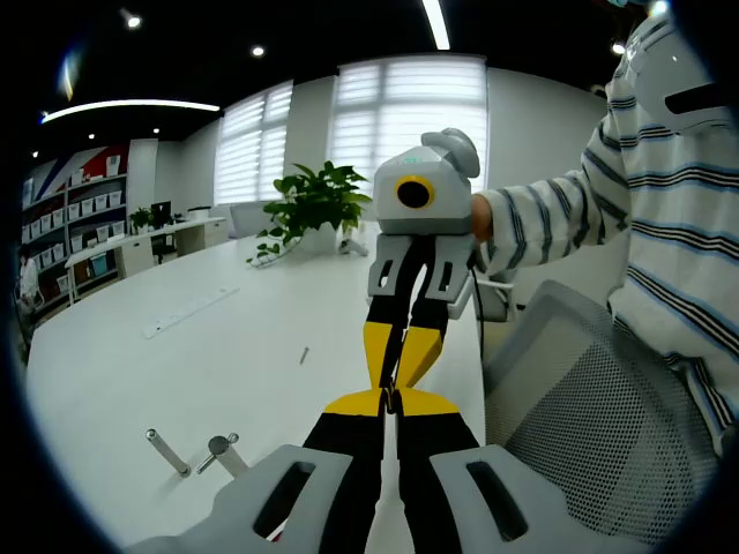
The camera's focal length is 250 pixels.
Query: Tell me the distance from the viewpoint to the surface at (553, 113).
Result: I'd say 155.6 cm.
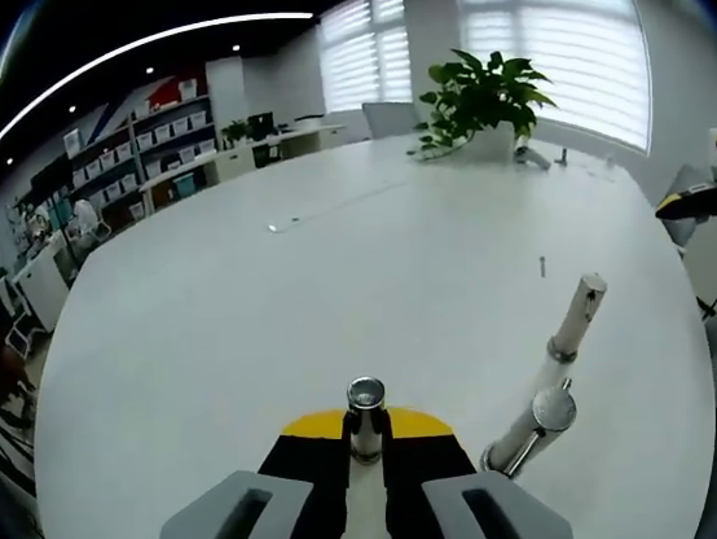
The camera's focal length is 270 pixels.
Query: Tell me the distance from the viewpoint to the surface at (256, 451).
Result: I'd say 12.6 cm.
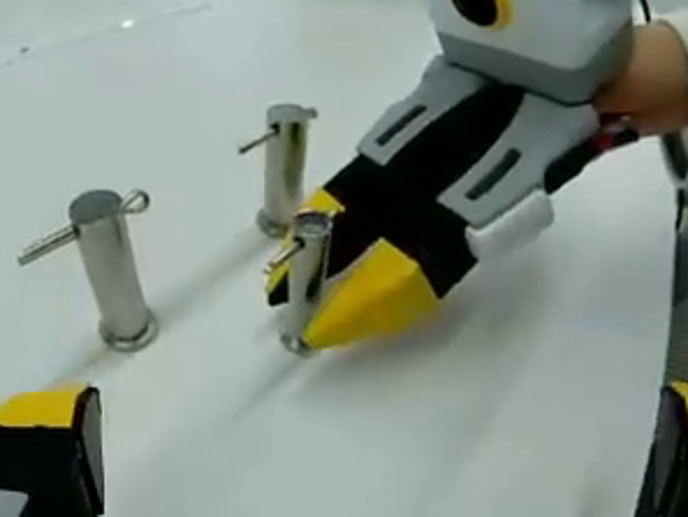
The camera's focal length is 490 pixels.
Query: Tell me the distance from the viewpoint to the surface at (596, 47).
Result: I'd say 13.8 cm.
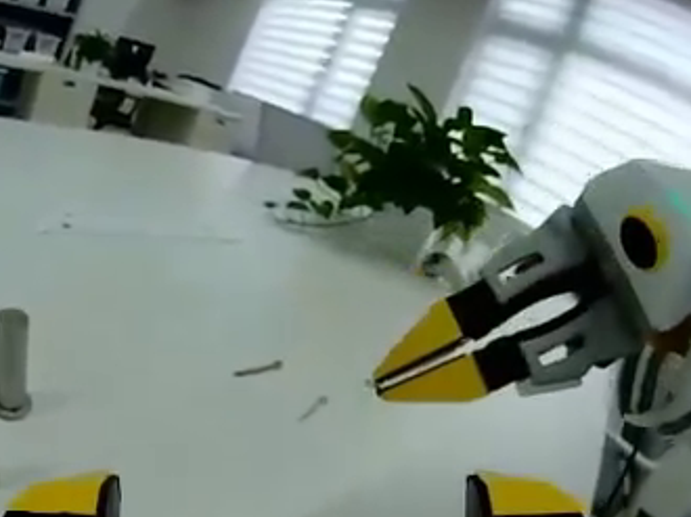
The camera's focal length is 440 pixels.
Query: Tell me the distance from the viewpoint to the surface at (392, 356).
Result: I'd say 19.9 cm.
